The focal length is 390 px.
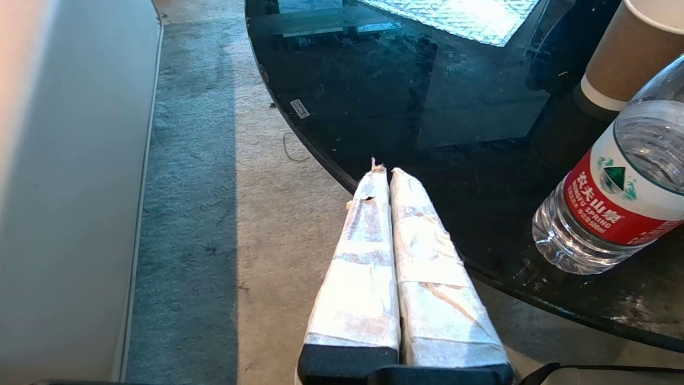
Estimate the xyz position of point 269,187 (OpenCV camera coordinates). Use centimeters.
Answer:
(-15.7, -1.0, 84.3)

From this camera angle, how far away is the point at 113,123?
22.99 inches

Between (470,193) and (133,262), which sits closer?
(470,193)

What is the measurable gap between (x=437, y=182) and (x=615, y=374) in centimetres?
31.5

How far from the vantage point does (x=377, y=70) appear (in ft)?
1.324

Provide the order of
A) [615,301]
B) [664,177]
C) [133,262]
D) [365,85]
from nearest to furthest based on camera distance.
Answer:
[664,177] < [615,301] < [365,85] < [133,262]

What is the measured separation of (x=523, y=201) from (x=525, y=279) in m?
0.069

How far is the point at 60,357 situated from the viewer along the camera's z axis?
0.394 metres

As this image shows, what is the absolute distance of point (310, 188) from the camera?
2.756 feet

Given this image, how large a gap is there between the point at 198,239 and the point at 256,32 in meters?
0.480

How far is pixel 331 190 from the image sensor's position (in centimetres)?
84.0

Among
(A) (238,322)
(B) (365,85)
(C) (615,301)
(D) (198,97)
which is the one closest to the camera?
(C) (615,301)

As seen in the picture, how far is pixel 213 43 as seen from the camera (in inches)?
43.23

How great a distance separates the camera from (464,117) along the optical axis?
367 mm

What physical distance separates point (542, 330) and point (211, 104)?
0.883 metres

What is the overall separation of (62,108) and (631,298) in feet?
1.982

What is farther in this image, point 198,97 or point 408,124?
point 198,97

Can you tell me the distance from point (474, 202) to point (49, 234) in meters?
0.430

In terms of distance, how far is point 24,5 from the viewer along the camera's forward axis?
18.76 inches

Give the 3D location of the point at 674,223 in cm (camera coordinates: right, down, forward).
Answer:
(18.1, 1.7, 20.4)

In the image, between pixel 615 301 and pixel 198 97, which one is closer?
pixel 615 301

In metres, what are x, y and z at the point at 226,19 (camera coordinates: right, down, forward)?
(-0.339, -0.510, 1.155)

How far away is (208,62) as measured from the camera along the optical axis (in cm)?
105.7
